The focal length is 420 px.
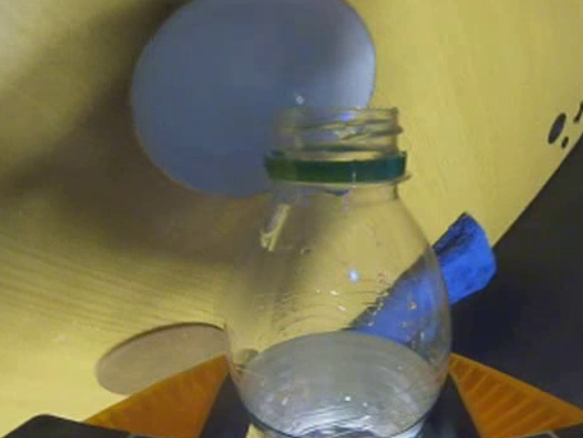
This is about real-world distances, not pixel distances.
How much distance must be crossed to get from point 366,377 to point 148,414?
5.9 centimetres

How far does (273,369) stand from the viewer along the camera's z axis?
0.099m

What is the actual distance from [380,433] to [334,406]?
1.7 cm

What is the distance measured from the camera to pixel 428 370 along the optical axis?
9.9 cm

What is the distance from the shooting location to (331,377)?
3.73 inches

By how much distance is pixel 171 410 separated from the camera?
99 millimetres

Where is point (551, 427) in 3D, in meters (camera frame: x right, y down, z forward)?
(0.063, 0.058, 0.076)

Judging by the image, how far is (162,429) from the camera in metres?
0.088

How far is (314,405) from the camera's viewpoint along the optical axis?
9.6cm

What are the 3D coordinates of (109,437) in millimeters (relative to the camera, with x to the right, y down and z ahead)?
(-43, 55, 76)

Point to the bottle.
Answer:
[336,300]

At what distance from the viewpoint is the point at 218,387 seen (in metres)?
0.115

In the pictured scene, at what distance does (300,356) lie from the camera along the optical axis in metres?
0.095
